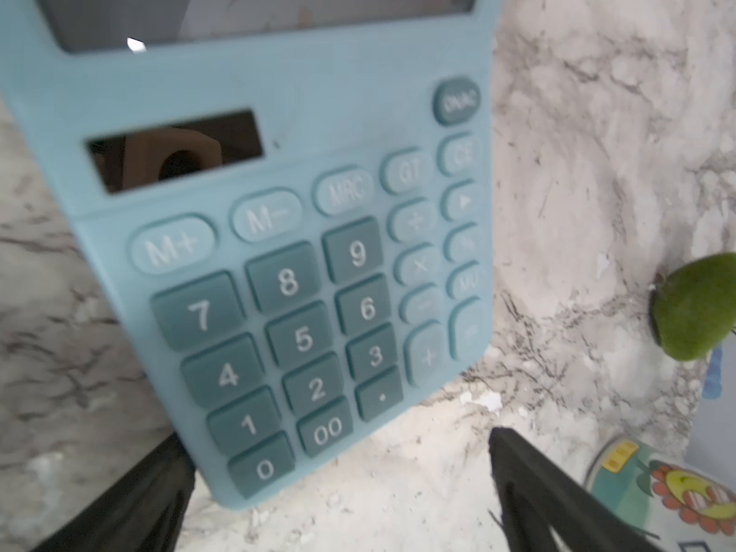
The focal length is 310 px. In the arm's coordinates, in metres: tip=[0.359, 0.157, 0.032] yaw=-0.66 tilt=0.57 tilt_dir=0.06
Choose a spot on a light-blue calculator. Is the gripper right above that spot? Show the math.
Light-blue calculator: pixel (274, 286)
Going straight down, the gripper lands at: (312, 414)
Error right in the image: about -0.021 m
Error up in the image: about 0.050 m
Image right, in the arm's axes = (cos(yaw), sin(yaw)) = (cos(-0.66), sin(-0.66)) = (0.790, -0.613)
Image up, in the arm's axes = (-sin(yaw), cos(yaw)) = (0.613, 0.790)
Move = error right * image right + error up * image up = -0.021 * (0.790, -0.613) + 0.050 * (0.613, 0.790) = (0.014, 0.052) m
Target = tip + move = (0.359, 0.157) + (0.014, 0.052) = (0.373, 0.209) m
Length of the move = sqrt(0.014^2 + 0.052^2) = 0.054 m
Lined up (within 0.02 m)? 0.054 >= 0.02, so no
